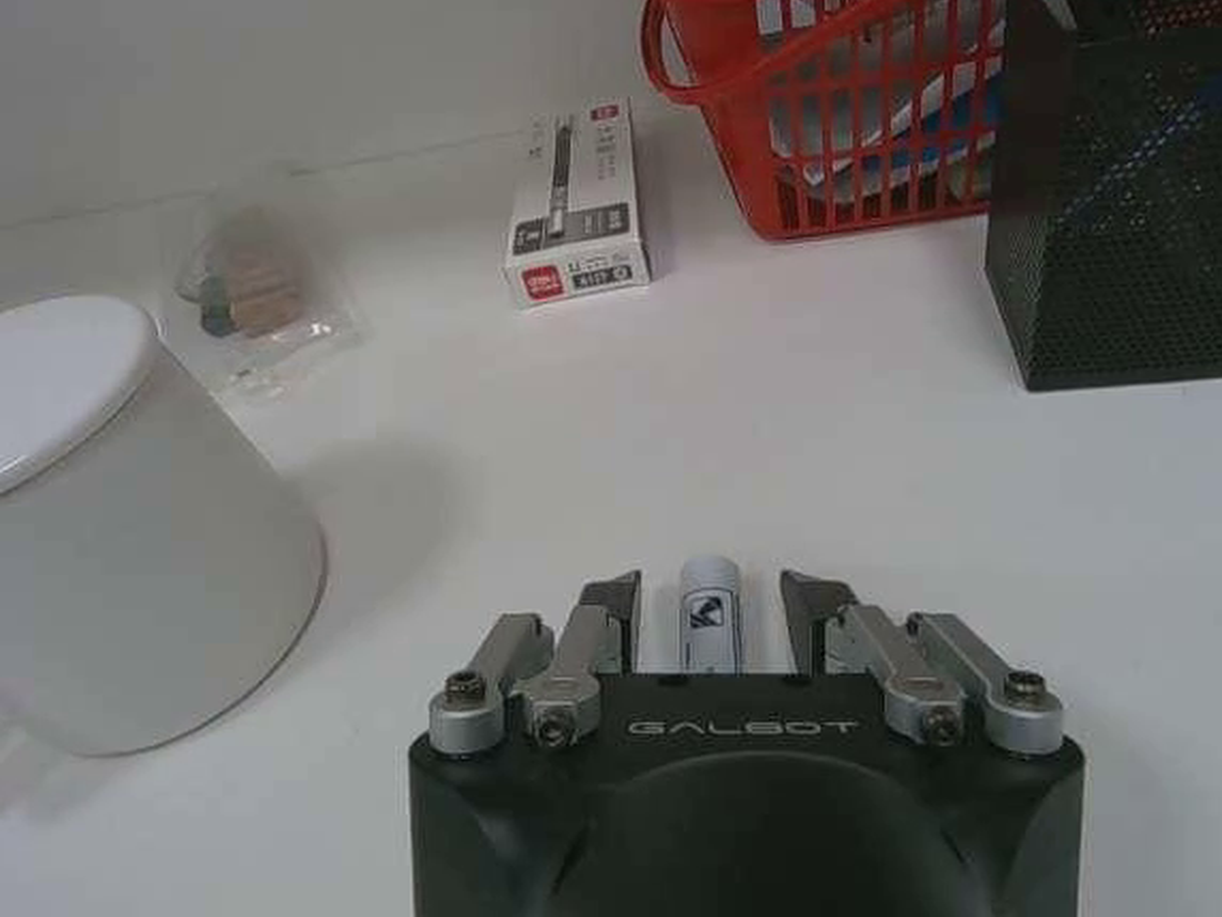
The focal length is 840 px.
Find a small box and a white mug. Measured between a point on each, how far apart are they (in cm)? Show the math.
Small box: at (580, 210), depth ≈ 36.0 cm
White mug: at (124, 509), depth ≈ 19.5 cm
Gap in the image plane ≈ 14.1 cm
Depth gap = 36.0 - 19.5 = 16.5 cm
Straight-line distance = √(gap in the image plane² + depth gap²) = √(14.1² + 16.5²) = 21.7 cm
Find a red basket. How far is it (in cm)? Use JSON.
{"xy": [847, 92], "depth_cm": 29.7}
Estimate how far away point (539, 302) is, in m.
0.351
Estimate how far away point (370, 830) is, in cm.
20.1
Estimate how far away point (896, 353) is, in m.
0.289
